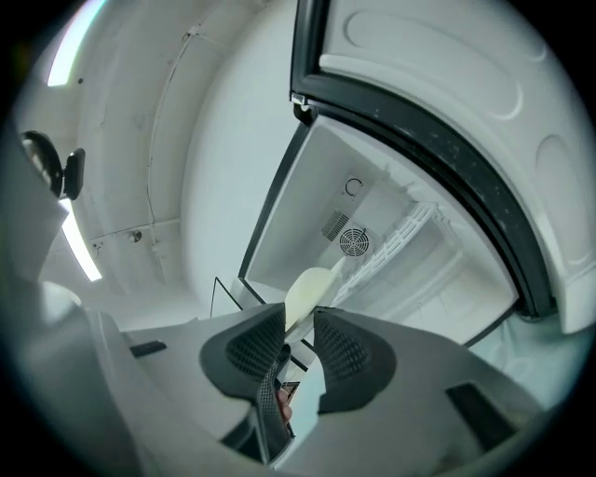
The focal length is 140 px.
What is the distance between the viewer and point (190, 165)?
1326 millimetres

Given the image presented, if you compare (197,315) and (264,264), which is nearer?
(264,264)

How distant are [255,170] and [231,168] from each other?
0.279 meters

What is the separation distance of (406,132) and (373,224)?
0.293 metres

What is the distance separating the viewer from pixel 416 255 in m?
0.308

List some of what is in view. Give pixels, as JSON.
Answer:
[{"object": "plate", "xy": [308, 287]}]

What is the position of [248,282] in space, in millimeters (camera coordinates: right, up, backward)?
(-132, -119, -343)

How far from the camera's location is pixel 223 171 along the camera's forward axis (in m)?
1.010

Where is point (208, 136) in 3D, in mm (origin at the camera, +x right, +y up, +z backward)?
(-879, 971, -1047)

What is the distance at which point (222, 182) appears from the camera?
1.049 meters

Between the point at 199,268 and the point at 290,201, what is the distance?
7.022 ft

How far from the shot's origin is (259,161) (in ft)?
2.665

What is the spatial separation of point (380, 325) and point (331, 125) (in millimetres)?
217

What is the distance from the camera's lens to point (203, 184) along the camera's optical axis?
1.220 m

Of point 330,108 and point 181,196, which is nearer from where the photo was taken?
point 330,108

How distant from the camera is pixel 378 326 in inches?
2.52

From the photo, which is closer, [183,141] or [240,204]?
[240,204]

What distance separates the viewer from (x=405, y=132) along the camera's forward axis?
0.270ft
